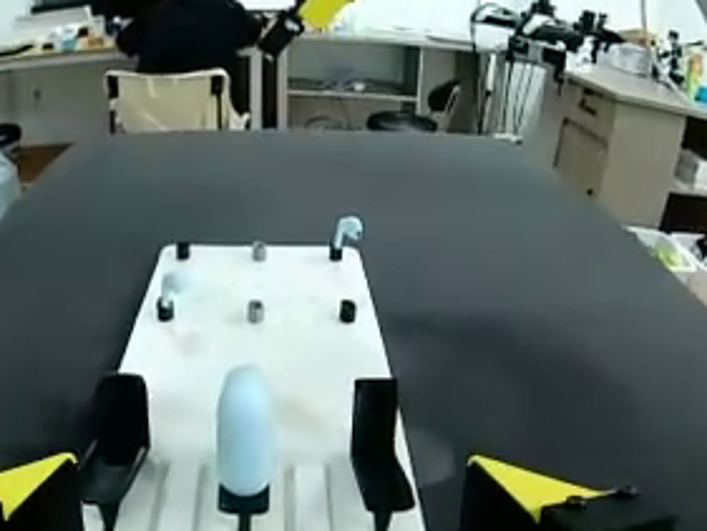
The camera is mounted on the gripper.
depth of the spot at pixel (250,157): 64.5 centimeters
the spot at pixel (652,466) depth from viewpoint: 25.8 centimeters
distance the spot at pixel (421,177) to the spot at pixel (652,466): 43.6 centimeters
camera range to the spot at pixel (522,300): 40.4 centimeters
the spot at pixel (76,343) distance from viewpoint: 30.7 centimeters
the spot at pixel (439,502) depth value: 23.6 centimeters
